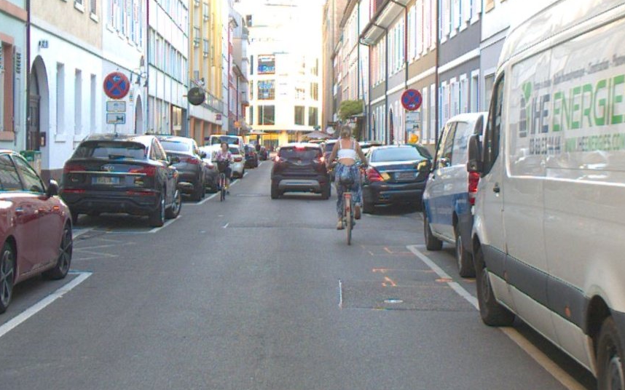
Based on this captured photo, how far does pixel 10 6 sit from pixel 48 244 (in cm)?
1357

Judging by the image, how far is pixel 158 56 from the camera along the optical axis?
178ft

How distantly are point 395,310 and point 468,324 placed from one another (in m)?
1.00

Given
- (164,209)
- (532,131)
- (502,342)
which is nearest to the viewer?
(532,131)

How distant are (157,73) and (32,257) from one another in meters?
42.1

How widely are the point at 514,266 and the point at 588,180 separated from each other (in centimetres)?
230

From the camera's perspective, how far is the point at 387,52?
211 feet

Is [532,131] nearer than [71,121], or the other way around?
[532,131]

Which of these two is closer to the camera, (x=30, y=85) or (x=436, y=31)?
(x=30, y=85)

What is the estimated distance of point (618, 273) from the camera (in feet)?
18.9

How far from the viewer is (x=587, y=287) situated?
6517 mm

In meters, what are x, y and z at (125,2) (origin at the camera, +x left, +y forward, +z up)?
(6.80, 42.58, 6.67)

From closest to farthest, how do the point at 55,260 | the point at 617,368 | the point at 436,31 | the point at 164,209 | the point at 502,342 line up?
the point at 617,368 < the point at 502,342 < the point at 55,260 < the point at 164,209 < the point at 436,31

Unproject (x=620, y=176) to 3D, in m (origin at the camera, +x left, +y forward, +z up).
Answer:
(-1.48, 5.65, 0.09)

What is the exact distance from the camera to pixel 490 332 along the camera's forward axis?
32.2 feet

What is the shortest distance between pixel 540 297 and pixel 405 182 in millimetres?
18190

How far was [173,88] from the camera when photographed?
198 ft

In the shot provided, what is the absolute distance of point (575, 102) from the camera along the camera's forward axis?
6.64 m

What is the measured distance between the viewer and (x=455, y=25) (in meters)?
40.3

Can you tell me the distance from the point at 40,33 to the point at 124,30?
14907 mm

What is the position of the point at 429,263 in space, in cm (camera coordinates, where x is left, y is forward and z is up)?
(-153, 1547, -84)

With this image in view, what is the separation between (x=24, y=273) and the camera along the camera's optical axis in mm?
11127
